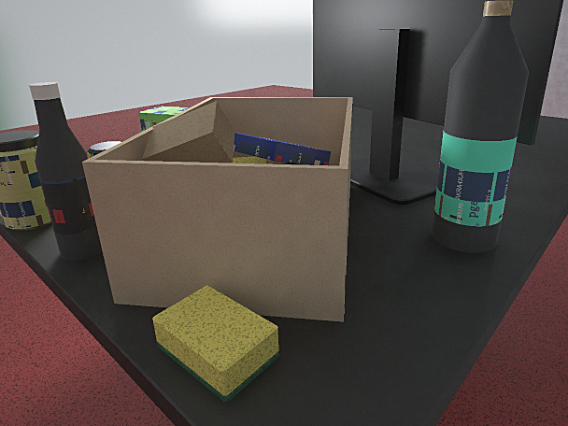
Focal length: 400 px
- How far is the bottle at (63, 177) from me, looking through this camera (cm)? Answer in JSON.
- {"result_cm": 51.4}
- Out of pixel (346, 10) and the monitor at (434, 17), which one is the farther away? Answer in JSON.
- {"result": "pixel (346, 10)"}
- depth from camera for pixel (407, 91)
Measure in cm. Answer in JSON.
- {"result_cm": 70.1}
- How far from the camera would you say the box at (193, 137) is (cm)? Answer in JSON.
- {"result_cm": 46.4}
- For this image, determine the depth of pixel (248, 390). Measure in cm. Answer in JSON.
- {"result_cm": 36.0}
